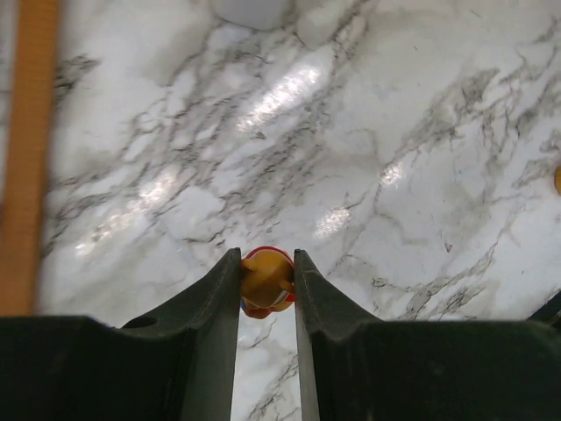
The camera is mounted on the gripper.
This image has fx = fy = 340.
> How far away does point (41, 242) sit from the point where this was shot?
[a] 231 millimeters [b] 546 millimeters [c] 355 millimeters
a
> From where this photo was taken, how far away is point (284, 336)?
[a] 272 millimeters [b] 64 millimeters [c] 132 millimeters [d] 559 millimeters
a
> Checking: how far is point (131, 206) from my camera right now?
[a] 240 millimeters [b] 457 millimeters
a
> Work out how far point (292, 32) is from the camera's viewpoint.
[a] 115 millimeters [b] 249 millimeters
b
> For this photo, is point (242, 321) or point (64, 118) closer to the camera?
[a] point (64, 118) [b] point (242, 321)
a
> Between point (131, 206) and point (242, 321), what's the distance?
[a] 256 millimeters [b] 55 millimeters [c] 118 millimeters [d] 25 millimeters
c
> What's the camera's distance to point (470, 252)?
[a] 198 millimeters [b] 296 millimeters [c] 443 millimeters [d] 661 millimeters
b
